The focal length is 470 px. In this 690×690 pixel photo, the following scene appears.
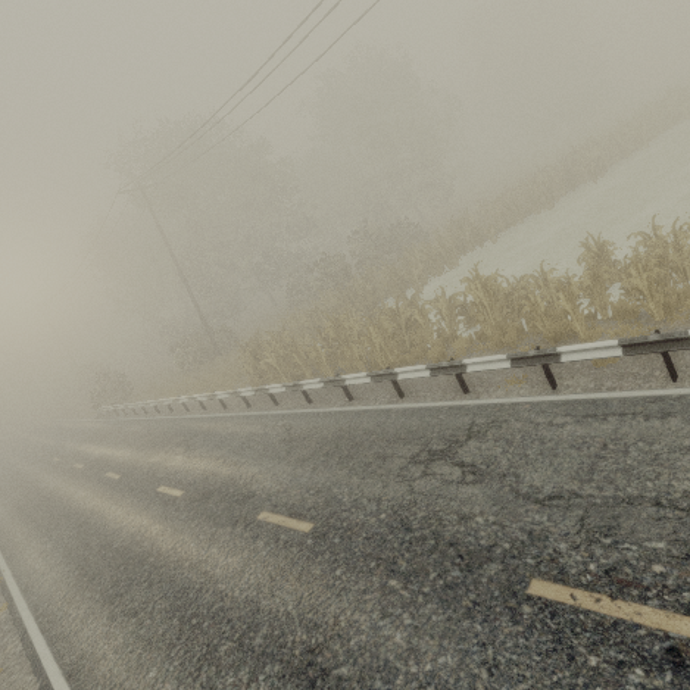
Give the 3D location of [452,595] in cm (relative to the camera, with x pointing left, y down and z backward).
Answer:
(-125, 282, -559)

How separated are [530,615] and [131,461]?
1692 cm

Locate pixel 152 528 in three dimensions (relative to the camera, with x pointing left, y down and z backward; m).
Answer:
(4.46, 4.23, -11.90)

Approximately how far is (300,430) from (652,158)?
2486 cm

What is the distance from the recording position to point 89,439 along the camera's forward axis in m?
28.1

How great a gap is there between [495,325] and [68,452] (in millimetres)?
25185

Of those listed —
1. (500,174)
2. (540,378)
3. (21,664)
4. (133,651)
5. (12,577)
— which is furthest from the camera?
(500,174)

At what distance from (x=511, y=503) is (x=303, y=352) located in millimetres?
10712

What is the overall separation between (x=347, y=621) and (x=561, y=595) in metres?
2.62

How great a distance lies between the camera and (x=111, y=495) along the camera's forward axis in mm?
16070

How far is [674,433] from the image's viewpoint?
5.91 meters

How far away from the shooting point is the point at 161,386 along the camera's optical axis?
31.5 metres

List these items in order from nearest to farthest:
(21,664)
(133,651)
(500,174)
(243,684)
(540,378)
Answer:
(243,684) < (133,651) < (540,378) < (21,664) < (500,174)

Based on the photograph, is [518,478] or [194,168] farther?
[194,168]

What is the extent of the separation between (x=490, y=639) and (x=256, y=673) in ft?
10.0

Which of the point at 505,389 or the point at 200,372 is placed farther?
the point at 200,372

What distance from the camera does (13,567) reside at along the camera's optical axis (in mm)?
14964

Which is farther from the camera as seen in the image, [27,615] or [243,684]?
[27,615]

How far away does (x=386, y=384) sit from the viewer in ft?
43.2

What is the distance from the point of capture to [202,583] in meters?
8.67
